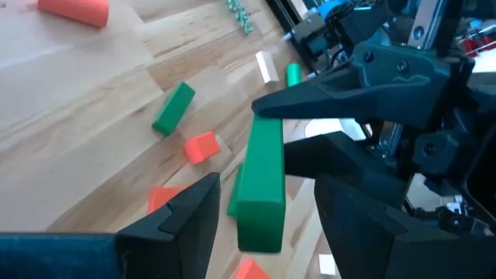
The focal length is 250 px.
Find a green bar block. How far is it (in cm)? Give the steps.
Location: (180, 99)
Opposite edges: (165, 103), (183, 114)
Span in the image = √((183 - 165)² + (114 - 103)²) = 21 px
Real span ≈ 2.5 cm
Distance from the camera = focal length × real span / span in the image = 250 × 2.5 / 21 = 29.8 cm
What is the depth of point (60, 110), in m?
0.247
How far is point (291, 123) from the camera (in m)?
0.505
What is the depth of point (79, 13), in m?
0.269
